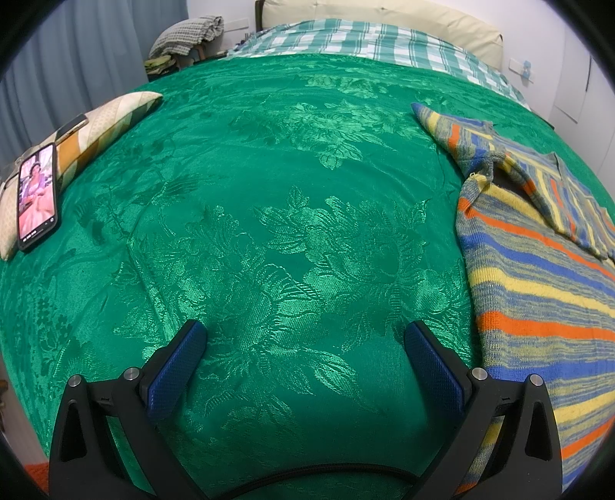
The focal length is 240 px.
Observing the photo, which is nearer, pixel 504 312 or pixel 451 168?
pixel 504 312

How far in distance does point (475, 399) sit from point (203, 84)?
1.916ft

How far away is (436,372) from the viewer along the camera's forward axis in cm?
7.1

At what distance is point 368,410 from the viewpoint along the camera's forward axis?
0.08 m

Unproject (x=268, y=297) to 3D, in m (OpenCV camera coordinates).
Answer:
(-0.016, 0.020, 0.106)

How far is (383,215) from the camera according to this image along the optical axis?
5.29 inches

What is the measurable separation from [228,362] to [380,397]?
6.5cm

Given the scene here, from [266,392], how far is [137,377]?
0.05 m

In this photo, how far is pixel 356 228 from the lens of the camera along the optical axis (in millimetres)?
128

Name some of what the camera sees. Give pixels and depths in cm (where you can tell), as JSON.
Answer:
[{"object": "striped knit sweater", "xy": [538, 277]}, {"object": "checked sheet", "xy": [365, 42]}, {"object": "striped cushion", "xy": [92, 131]}, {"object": "green bedspread", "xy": [292, 200], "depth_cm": 13.9}, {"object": "phone", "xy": [37, 196]}]

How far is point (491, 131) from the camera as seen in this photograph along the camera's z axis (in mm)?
226

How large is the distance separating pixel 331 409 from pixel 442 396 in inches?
1.70

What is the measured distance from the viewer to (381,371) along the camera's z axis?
0.09 metres

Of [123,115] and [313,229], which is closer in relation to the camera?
[313,229]

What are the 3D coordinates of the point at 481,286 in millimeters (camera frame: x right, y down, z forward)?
(95, 17, 101)

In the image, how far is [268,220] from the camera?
0.428 feet

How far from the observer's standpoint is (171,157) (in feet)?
0.62

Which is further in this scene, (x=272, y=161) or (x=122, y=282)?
(x=272, y=161)
